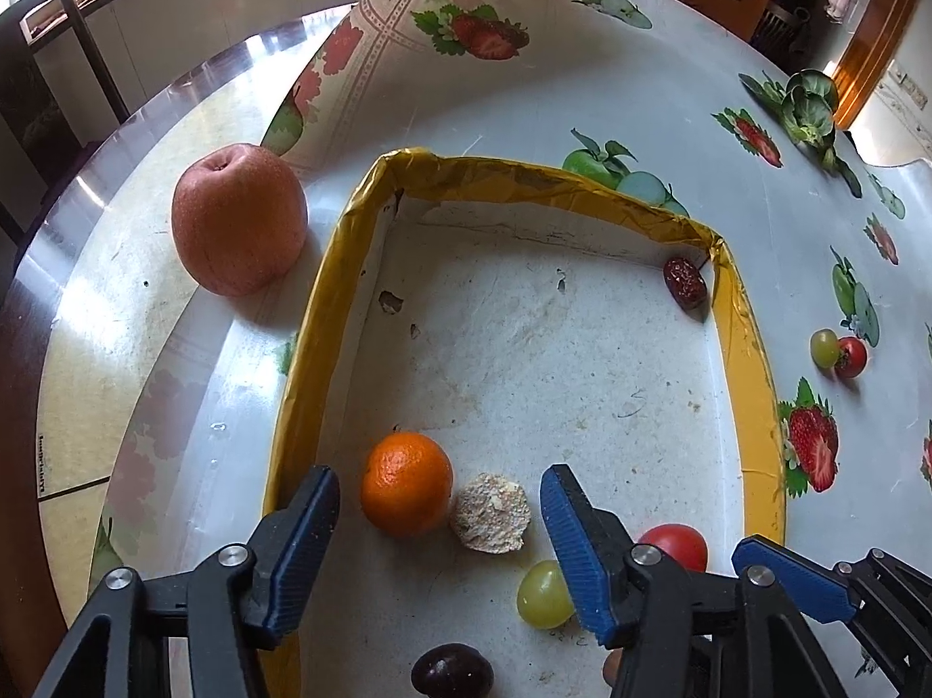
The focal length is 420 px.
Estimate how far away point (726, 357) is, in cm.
17.6
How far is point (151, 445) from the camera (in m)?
0.15
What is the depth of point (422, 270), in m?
0.20
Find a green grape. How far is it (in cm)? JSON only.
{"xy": [545, 595], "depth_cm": 12.6}
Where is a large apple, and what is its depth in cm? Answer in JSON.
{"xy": [238, 220], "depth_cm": 15.5}
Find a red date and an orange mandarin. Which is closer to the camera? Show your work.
Red date: at (685, 283), depth ≈ 19.0 cm
Orange mandarin: at (407, 494), depth ≈ 12.8 cm
Compare the depths: 12.8 < 19.0
Answer: orange mandarin
